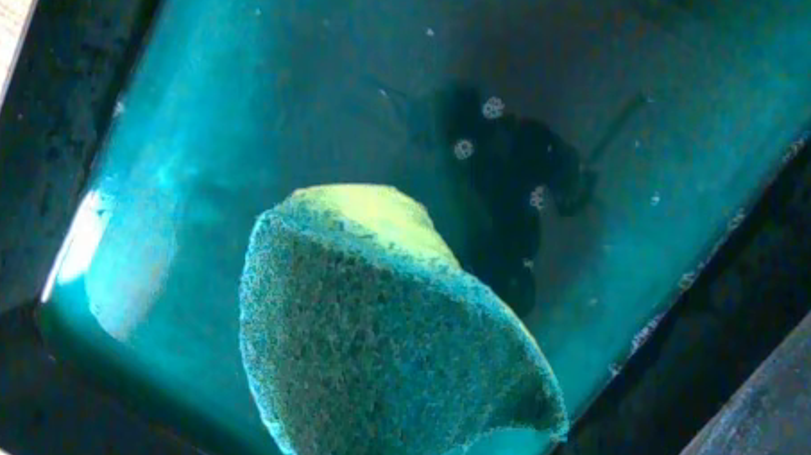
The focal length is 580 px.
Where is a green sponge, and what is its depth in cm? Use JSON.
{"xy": [394, 362], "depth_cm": 7.7}
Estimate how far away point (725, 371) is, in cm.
13.8
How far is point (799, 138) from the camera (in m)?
0.151
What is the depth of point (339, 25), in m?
0.162
